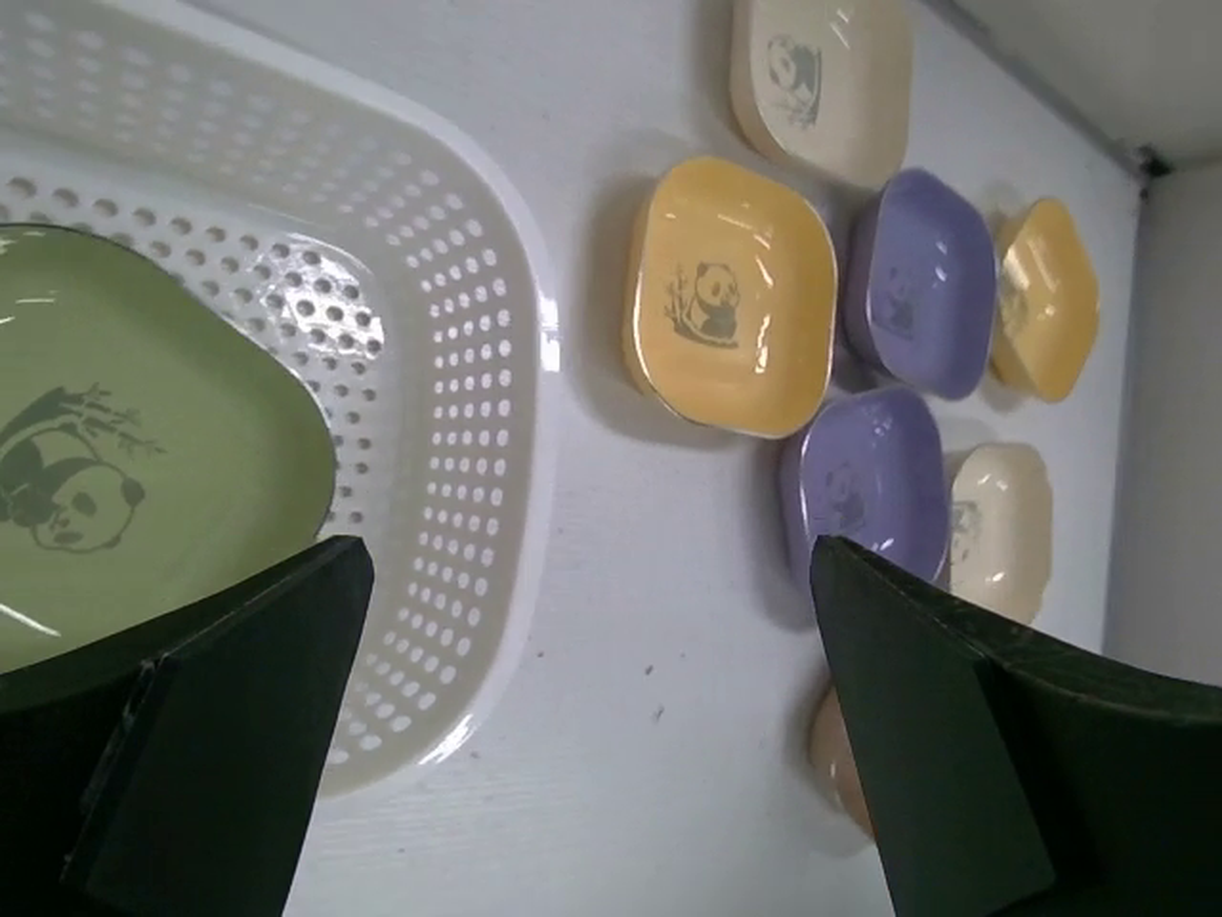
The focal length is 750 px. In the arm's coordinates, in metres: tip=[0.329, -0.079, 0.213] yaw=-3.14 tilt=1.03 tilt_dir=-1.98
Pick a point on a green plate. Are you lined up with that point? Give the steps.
Green plate: pixel (167, 457)
Where the gripper would land if it went straight down: (340, 516)
Error right in the picture: about -0.064 m
Error up in the picture: about 0.024 m
Picture right, in the arm's axes = (cos(yaw), sin(yaw)) = (cos(-3.14), sin(-3.14)) = (-1.000, -0.002)
Picture up, in the arm's axes = (-sin(yaw), cos(yaw)) = (0.002, -1.000)
Move = error right * picture right + error up * picture up = -0.064 * (-1.000, -0.002) + 0.024 * (0.002, -1.000) = (0.064, -0.024) m
Target = tip + move = (0.329, -0.079) + (0.064, -0.024) = (0.393, -0.103) m
Length of the move = sqrt(0.064^2 + (-0.024)^2) = 0.068 m
Lined up (within 0.02 m)? 0.068 >= 0.02, so no
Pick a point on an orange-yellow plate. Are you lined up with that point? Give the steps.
Orange-yellow plate: pixel (732, 276)
Where the gripper would land if it went straight down: (340, 516)
Error right in the picture: about 0.222 m
Error up in the picture: about 0.136 m
Picture right, in the arm's axes = (cos(yaw), sin(yaw)) = (cos(-3.14), sin(-3.14)) = (-1.000, -0.002)
Picture up, in the arm's axes = (-sin(yaw), cos(yaw)) = (0.002, -1.000)
Move = error right * picture right + error up * picture up = 0.222 * (-1.000, -0.002) + 0.136 * (0.002, -1.000) = (-0.222, -0.136) m
Target = tip + move = (0.329, -0.079) + (-0.222, -0.136) = (0.107, -0.215) m
Length of the move = sqrt((-0.222)^2 + (-0.136)^2) = 0.260 m
Lined up (within 0.02 m)? 0.260 >= 0.02, so no
